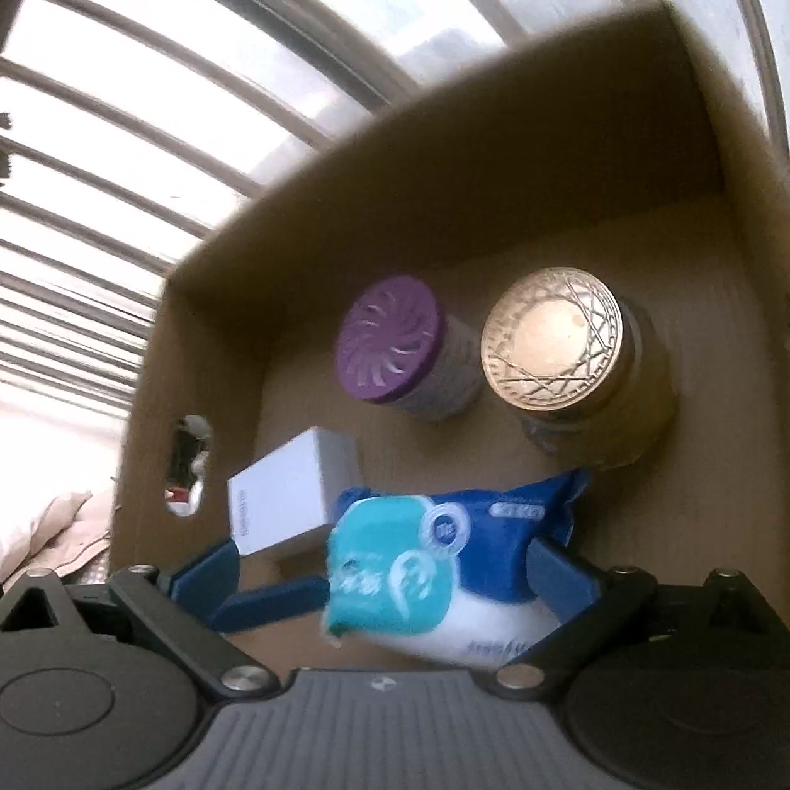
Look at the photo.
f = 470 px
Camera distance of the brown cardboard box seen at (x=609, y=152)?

162 millimeters.

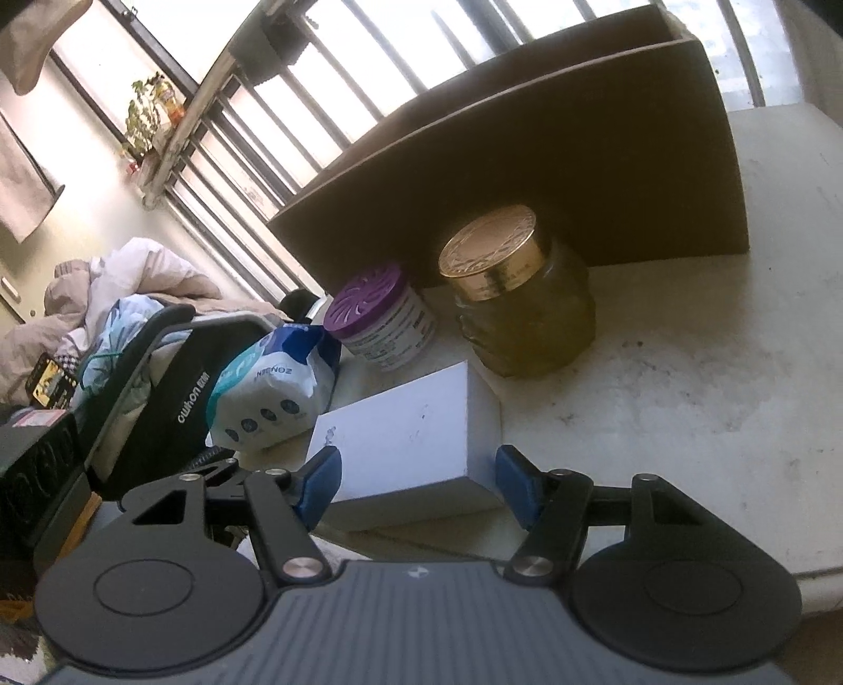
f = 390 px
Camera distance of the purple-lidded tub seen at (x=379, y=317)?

243 millimeters.

